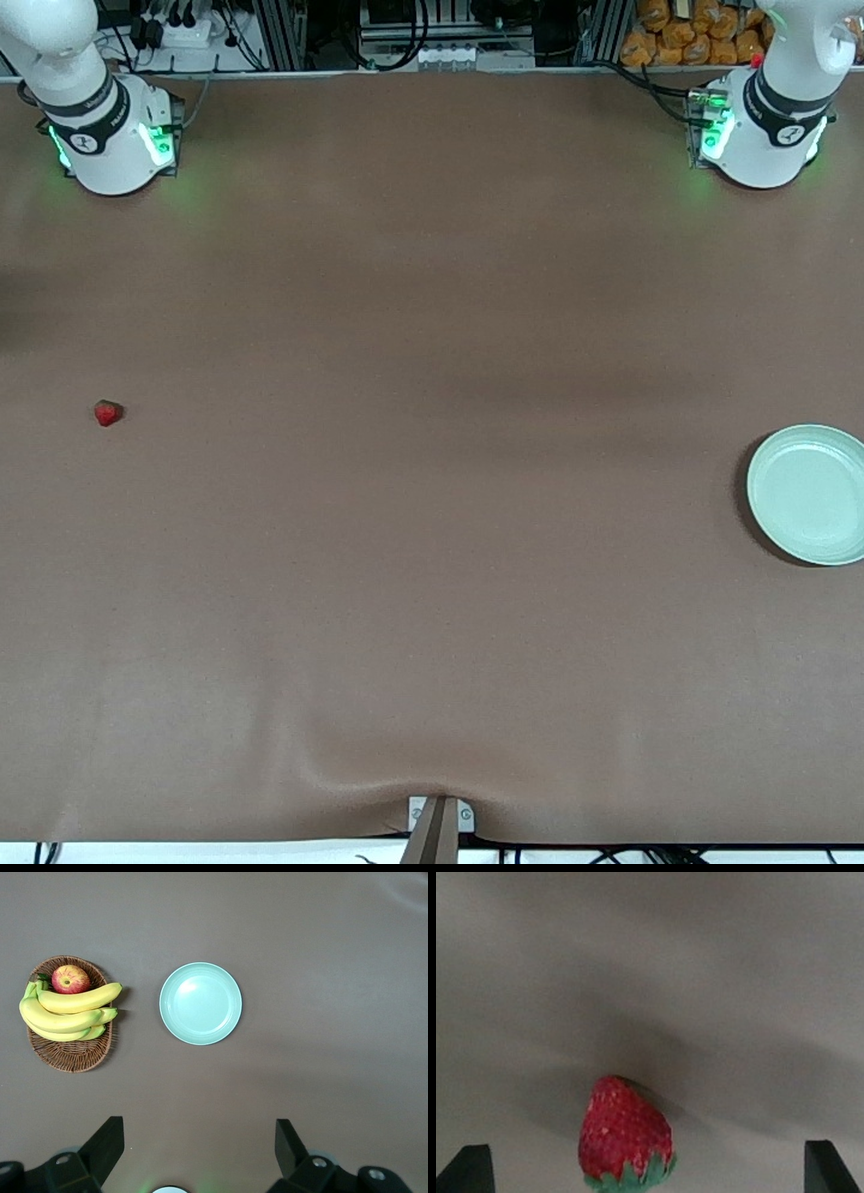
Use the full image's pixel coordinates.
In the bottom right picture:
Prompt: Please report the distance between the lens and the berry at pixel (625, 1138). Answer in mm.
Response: 165 millimetres

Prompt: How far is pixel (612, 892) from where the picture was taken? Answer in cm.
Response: 15.1 centimetres

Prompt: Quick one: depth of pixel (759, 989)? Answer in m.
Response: 0.157 metres

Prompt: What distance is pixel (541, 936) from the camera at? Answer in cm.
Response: 16.1 centimetres

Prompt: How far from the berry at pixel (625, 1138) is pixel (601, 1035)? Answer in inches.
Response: 1.3 inches

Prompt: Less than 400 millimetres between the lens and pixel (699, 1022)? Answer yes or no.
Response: Yes

